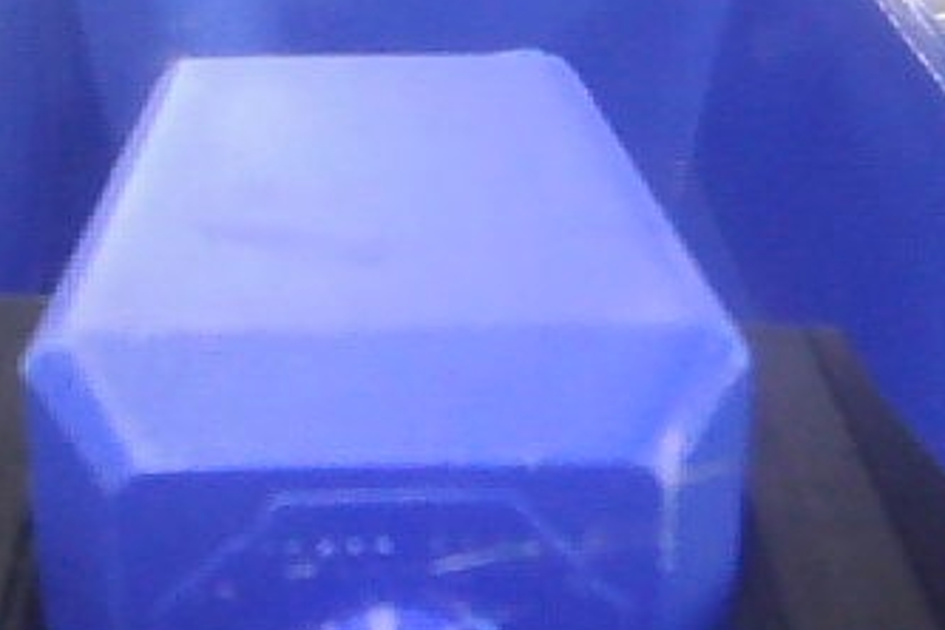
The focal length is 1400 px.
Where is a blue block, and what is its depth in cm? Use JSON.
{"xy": [390, 367], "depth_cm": 7.8}
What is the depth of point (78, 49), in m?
0.62
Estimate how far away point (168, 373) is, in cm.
7.8
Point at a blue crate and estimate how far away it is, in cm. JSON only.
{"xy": [849, 183], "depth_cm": 50.8}
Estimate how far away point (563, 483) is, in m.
0.07
